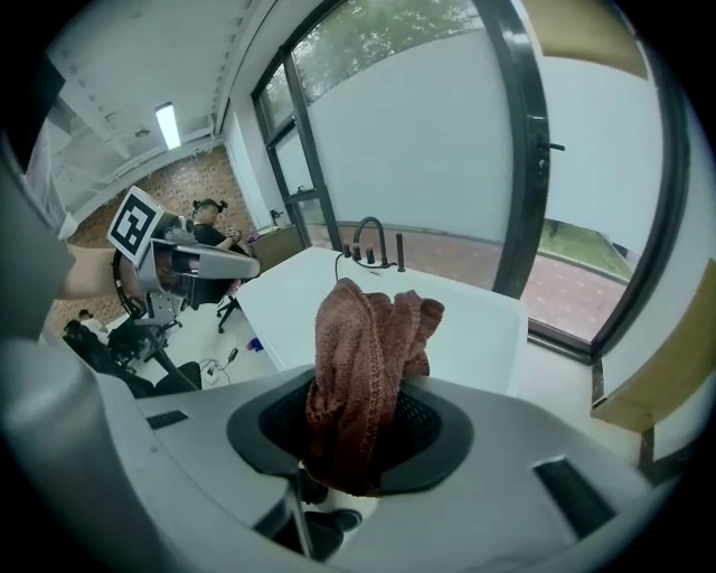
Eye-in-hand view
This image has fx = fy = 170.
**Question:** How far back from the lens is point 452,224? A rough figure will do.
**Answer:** The camera is separated from point 452,224 by 92 cm.

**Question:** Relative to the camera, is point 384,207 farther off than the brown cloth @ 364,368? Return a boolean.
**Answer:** true

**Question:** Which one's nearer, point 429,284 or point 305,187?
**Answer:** Of point 429,284 and point 305,187, the camera is closer to point 429,284.

